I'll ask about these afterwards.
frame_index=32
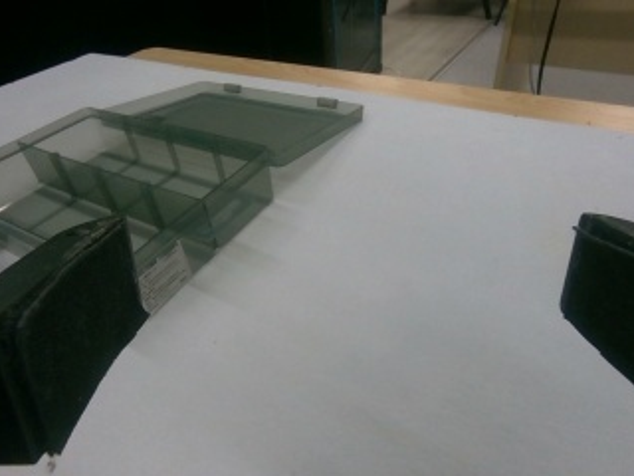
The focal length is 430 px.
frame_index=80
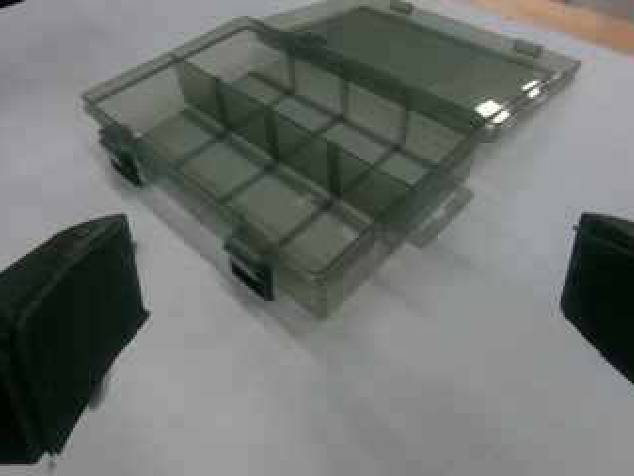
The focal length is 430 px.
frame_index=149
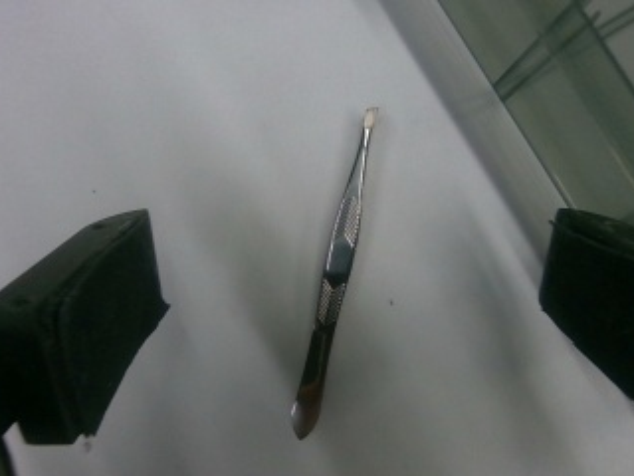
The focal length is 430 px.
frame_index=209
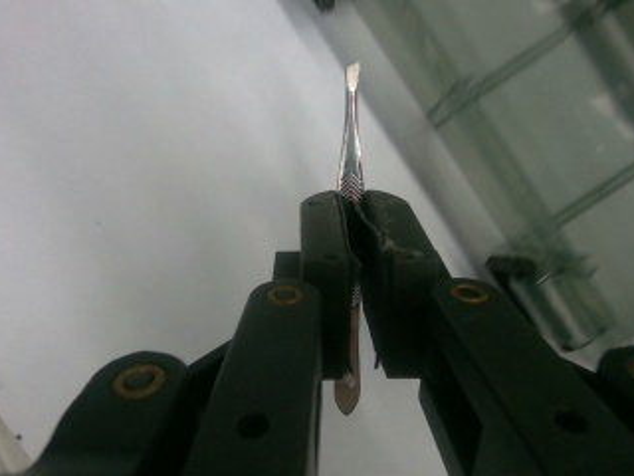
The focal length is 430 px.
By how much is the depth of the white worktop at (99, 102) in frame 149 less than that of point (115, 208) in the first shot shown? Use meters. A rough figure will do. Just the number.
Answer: 0.19
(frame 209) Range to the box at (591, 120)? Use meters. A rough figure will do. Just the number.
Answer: 0.13
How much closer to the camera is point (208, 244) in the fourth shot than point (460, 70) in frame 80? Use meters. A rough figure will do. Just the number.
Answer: 0.17
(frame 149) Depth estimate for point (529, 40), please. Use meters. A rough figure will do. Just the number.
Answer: 0.12
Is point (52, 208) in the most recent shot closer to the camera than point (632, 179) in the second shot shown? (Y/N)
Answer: Y
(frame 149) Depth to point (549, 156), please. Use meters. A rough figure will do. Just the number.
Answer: 0.12
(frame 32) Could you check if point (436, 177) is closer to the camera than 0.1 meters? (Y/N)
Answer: N
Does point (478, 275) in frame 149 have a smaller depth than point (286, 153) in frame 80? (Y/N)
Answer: Y
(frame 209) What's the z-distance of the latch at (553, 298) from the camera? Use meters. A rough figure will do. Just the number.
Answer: 0.11
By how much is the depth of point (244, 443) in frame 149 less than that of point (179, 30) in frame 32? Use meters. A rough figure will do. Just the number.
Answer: 1.02
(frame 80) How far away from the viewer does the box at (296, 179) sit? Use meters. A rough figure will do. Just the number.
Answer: 0.25
